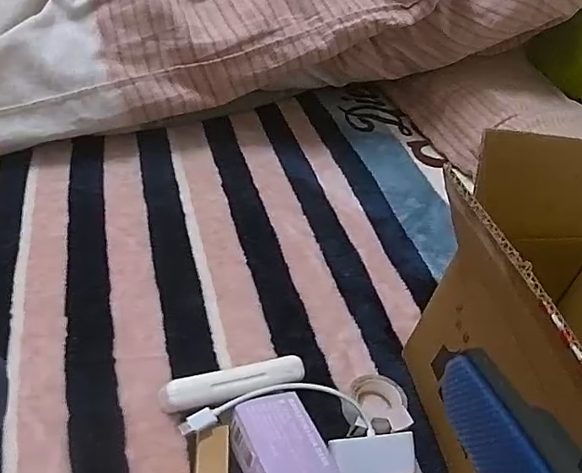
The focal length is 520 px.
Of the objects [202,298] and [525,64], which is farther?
[525,64]

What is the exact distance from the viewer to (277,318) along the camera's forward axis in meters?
0.369

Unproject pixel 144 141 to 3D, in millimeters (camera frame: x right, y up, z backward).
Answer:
(-147, 96, -502)

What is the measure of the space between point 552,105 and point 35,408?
664mm

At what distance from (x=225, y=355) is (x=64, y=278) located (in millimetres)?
129

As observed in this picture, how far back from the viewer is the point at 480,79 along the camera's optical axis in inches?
24.27

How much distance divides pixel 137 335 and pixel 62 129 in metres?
0.219

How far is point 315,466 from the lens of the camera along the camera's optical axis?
0.248m

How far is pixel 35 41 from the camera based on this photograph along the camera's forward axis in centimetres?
40.6

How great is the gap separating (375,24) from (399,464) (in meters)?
0.407

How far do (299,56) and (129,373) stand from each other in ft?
1.099

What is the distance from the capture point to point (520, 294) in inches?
8.12

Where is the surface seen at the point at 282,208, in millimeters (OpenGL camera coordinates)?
(-8, 25, -467)

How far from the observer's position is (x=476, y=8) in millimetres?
543

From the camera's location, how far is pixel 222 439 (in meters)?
0.273

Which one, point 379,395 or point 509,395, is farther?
point 379,395

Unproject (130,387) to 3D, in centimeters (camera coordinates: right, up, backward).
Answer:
(-9.6, -9.4, -29.8)

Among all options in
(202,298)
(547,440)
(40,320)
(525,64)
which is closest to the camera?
(547,440)

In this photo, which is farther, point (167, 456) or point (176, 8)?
point (176, 8)

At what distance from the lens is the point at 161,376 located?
1.016 ft

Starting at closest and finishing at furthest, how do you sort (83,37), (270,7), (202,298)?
(202,298)
(83,37)
(270,7)

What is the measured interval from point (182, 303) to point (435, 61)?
436 millimetres

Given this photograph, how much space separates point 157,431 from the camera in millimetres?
280
